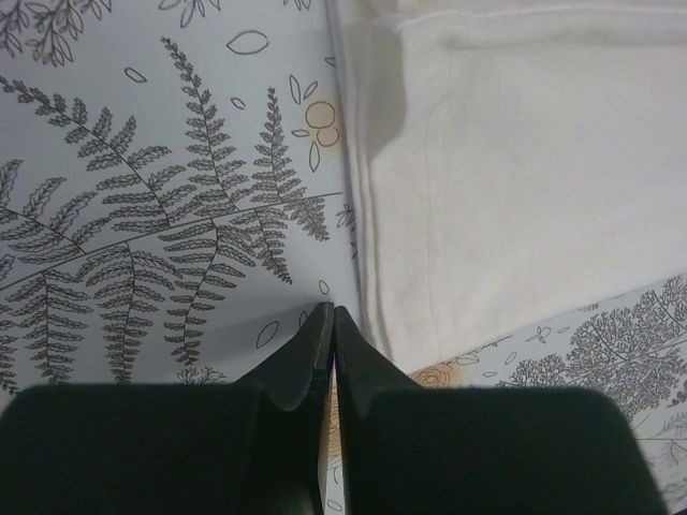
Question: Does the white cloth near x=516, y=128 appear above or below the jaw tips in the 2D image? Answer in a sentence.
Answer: In the 2D image, the white cloth near x=516, y=128 is above the jaw tips.

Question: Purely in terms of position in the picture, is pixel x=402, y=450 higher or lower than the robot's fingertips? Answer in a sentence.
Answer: In the picture, pixel x=402, y=450 appears lower than the robot's fingertips.

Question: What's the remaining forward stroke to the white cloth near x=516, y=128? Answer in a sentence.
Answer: Projected onto the approach axis, the distance from the fingertips to the white cloth near x=516, y=128 comes to 4.3 cm.

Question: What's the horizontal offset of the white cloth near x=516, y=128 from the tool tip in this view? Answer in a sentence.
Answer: Laterally, the white cloth near x=516, y=128 lies away from the gripper tips by 6.2 cm right.

